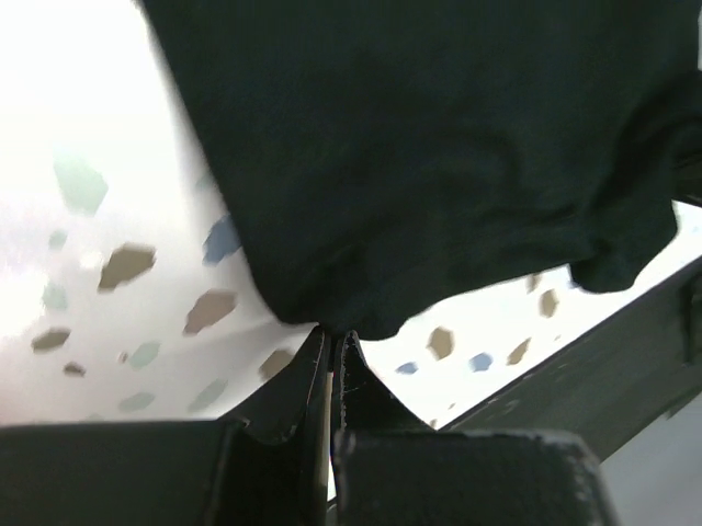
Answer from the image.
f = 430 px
Who's closer to the camera, the point at column 20, row 311 or the dark cloth at pixel column 440, row 143? Reply in plain English.
The point at column 20, row 311 is the nearer one.

Figure out whether the point at column 12, row 322 or the point at column 593, row 398 is nearer the camera. Reply in plain English.
The point at column 12, row 322.

Give the depth of the point at column 554, row 78 relative to the camera. Reply in plain English.
Looks like 179 millimetres.

How far is the dark cloth at pixel column 440, row 143 away from the point at column 236, row 38? Reply in plain English.
Just about 81 millimetres.

need distance the point at column 12, row 322 to the point at column 21, row 419
Reply in plain English.
I get 33 millimetres.

